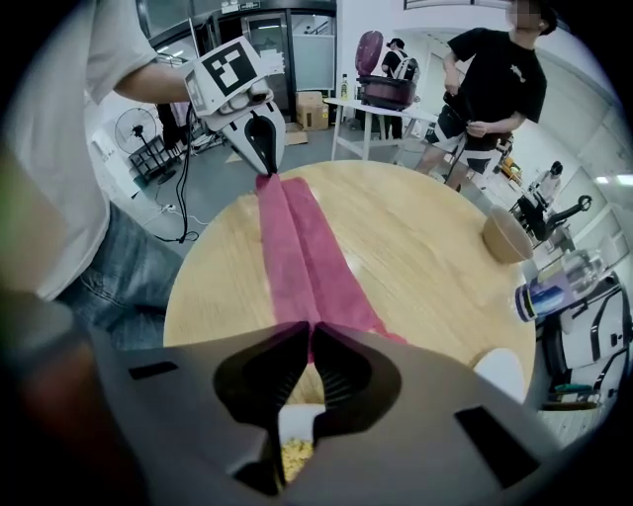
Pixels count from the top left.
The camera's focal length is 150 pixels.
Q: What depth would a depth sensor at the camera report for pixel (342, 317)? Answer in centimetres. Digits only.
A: 14.1
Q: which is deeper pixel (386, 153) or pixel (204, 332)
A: pixel (386, 153)
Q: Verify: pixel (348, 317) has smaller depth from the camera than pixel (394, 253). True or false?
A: true
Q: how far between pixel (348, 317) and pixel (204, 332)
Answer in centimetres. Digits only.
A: 16.1
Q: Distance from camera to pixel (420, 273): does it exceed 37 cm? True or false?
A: false
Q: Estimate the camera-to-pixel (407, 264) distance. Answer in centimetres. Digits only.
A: 16.6
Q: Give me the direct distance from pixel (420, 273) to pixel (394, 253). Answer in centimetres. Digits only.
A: 4.1
